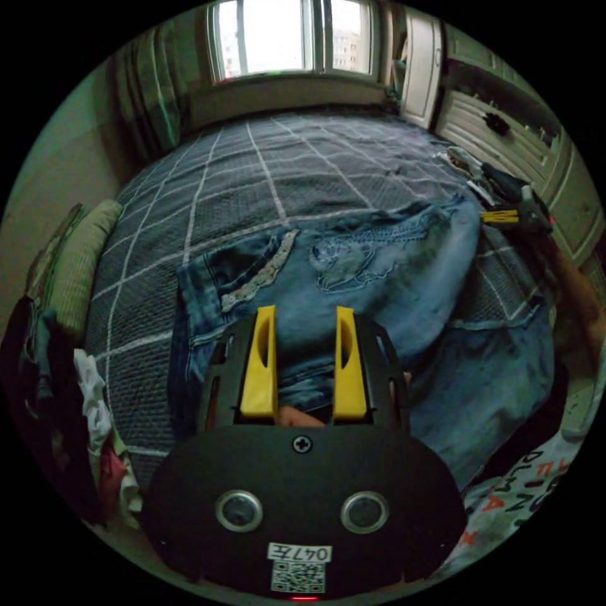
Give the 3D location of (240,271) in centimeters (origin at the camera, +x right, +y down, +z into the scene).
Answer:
(-11.3, -6.5, 29.3)

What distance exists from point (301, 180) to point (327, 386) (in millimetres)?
533

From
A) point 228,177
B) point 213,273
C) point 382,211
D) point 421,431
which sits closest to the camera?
point 421,431

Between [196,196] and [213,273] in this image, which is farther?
[196,196]

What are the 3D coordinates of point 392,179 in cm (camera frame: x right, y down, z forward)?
(31.7, -47.0, 50.5)

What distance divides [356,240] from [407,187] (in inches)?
16.77

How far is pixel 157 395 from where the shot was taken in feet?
0.69

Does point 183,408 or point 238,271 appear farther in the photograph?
point 238,271

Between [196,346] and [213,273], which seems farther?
[213,273]

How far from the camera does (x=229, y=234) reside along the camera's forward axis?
1.164 feet

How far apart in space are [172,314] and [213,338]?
12.9 cm

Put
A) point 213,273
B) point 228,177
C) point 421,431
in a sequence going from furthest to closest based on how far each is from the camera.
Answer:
point 228,177, point 213,273, point 421,431

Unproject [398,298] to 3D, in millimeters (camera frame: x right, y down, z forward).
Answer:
(145, -16, 256)

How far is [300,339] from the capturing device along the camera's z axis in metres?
0.23

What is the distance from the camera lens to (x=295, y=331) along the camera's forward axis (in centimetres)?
23.6

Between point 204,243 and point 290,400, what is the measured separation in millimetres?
363

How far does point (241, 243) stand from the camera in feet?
1.01

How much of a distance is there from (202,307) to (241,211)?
0.27 m

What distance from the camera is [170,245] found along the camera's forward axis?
354 millimetres

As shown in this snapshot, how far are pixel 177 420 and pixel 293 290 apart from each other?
10.67 inches

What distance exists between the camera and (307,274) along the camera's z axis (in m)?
0.29

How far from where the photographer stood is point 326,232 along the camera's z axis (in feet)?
1.13

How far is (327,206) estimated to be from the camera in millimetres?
398
